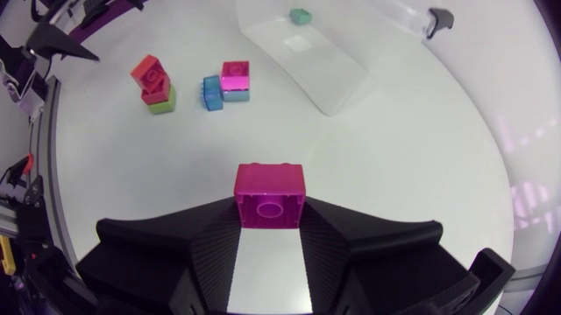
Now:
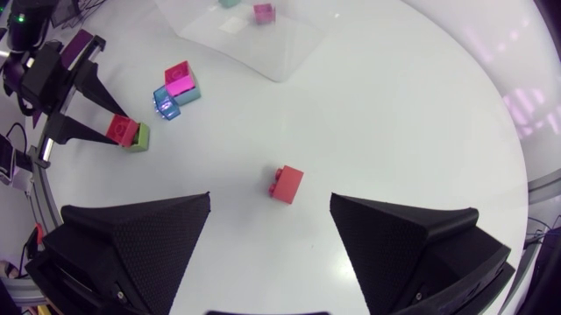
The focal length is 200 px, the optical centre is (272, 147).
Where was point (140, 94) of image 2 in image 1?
[186, 73]
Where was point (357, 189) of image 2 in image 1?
hidden
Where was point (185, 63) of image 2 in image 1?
[247, 63]
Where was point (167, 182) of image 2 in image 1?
[187, 170]
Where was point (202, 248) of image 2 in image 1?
hidden
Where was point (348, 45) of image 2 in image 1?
[394, 100]
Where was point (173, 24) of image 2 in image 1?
[240, 18]
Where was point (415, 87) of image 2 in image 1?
[439, 158]
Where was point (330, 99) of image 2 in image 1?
[366, 146]
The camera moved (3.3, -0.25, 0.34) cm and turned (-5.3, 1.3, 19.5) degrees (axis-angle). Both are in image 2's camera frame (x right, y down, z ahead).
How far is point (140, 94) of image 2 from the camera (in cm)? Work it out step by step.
In image 1: (186, 73)
Lens distortion: too large to triangulate
Depth by eye ≈ 25.0 cm
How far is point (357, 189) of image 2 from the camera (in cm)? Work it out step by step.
In image 1: hidden, so can't triangulate
Depth by eye ≈ 20.3 cm
